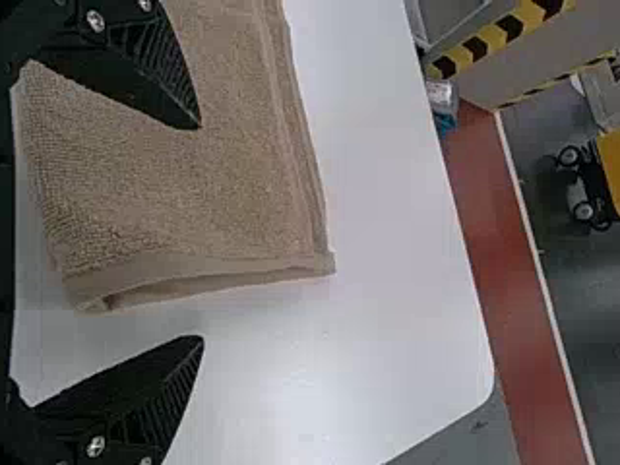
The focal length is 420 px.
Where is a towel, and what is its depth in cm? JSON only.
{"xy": [181, 210], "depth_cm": 23.2}
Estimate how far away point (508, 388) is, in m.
2.08
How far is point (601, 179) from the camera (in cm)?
365.0
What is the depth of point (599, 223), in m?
3.76
